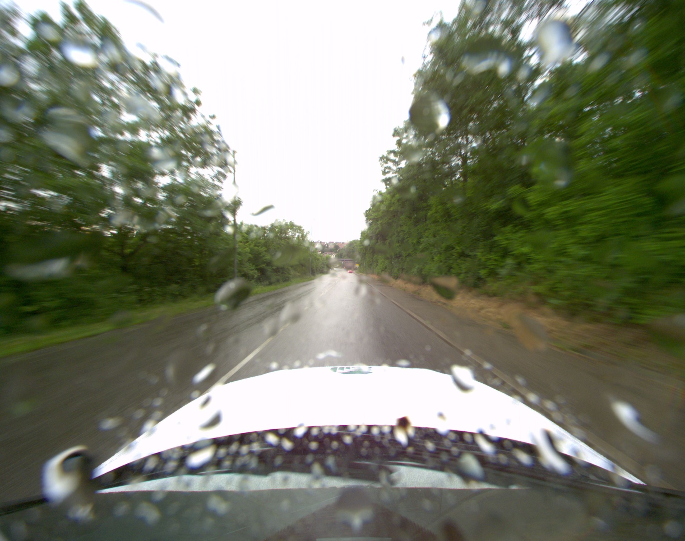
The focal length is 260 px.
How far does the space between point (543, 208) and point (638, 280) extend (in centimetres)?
338

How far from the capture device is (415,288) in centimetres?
1815

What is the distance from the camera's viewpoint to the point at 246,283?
2100cm

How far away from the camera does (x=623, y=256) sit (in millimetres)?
4586

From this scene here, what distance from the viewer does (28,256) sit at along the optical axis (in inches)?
248

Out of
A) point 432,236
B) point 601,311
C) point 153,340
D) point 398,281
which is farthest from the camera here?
point 398,281

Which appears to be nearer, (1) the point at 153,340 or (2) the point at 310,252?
(1) the point at 153,340

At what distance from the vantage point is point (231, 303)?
444 inches

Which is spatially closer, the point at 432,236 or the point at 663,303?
the point at 663,303

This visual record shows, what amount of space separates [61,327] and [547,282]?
12204mm

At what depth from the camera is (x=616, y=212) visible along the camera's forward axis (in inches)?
196

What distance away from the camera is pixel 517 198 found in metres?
8.19

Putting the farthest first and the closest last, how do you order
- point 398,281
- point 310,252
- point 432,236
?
point 310,252, point 398,281, point 432,236

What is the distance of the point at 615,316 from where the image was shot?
4.98 metres

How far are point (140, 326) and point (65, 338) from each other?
5.52ft

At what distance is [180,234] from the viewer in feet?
44.4

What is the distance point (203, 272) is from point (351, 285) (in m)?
14.1

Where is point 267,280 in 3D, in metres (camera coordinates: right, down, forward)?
(-7.30, 1.08, 23.29)

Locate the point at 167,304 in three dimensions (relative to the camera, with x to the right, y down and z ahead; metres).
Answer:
(-7.34, 1.43, 10.48)

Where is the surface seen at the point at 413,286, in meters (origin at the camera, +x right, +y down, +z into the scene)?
(4.95, 1.32, 19.25)

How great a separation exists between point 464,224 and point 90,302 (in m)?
13.7

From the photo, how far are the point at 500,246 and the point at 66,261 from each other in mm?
13524

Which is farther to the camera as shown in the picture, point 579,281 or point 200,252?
point 200,252
